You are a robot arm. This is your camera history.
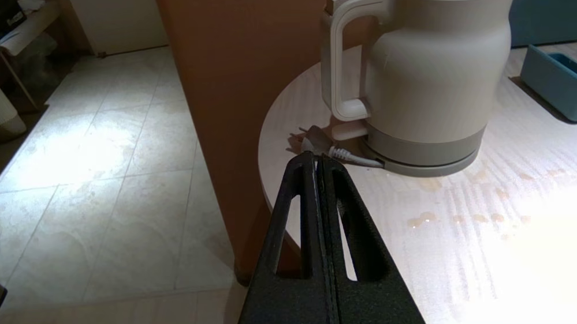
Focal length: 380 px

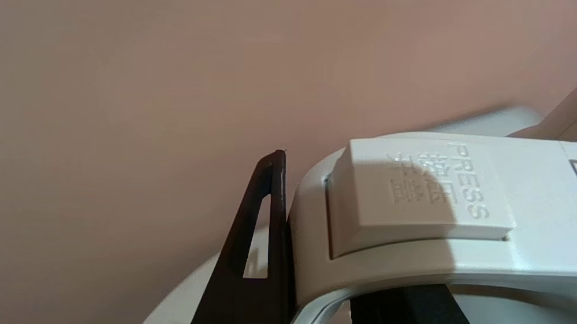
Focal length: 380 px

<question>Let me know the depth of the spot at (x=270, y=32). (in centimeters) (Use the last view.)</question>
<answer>Roughly 28.6 cm.</answer>
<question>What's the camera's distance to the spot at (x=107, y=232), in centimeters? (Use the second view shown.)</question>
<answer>The camera is 41.3 cm from the spot at (x=107, y=232).</answer>
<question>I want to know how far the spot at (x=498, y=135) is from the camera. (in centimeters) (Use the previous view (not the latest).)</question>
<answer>Close to 48.8 cm.</answer>
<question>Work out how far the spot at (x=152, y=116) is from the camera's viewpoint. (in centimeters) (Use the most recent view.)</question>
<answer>Roughly 31.5 cm.</answer>
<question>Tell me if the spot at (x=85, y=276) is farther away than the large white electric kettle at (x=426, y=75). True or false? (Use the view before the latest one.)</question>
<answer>true</answer>
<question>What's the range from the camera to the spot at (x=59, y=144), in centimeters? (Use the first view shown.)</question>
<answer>201.4 cm from the camera.</answer>
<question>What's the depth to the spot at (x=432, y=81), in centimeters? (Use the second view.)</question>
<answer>Looks like 36.6 cm.</answer>
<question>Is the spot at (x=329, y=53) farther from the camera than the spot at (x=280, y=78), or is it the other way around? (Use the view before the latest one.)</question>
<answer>The spot at (x=280, y=78) is the farther one.</answer>
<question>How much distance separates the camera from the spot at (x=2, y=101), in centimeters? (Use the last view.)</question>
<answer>Maybe 27.1 cm.</answer>
